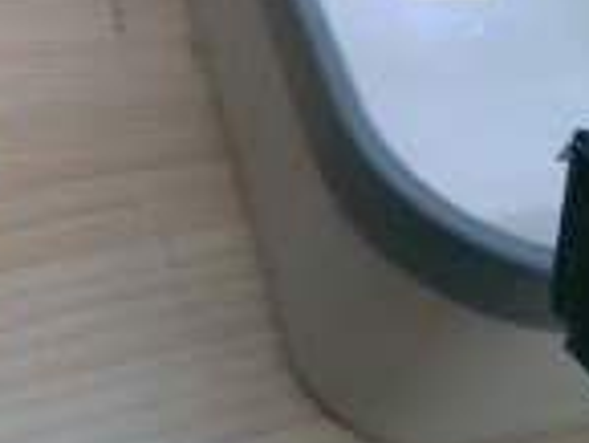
closer one? pixel 152,233 / pixel 262,46
Answer in a sentence. Answer: Pixel 152,233 and pixel 262,46 differ in depth, and the closer of them is pixel 262,46.
Of pixel 123,209 and pixel 473,18, which lies nearer to the camera? Answer in a sentence. Answer: Pixel 123,209 and pixel 473,18 differ in depth, and the closer of them is pixel 123,209.
nearer the camera? pixel 465,205 or pixel 489,355
Answer in a sentence. Answer: Depth-wise, of pixel 465,205 and pixel 489,355, the nearer is pixel 489,355.
Pixel 144,99 closer than 0.5 m to the lens? Reply YES or NO. Answer: YES
what's the real distance pixel 489,355 to pixel 465,205
(in m) No need to be exact. Answer in a sentence. Answer: In the real scene, pixel 489,355 and pixel 465,205 are separated by 0.09 m, point to point.
What distance separates pixel 144,99 from pixel 152,233 (m)? No need to be exact. Answer in a sentence. Answer: The actual distance between pixel 144,99 and pixel 152,233 is close to 0.05 m.
